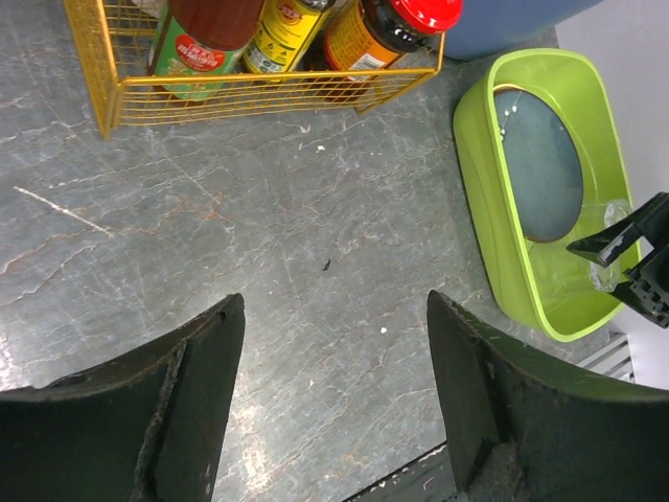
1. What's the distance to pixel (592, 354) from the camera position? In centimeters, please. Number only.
66.0
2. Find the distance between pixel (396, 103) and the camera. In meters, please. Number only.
0.480
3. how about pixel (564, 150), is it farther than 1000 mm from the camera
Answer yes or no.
no
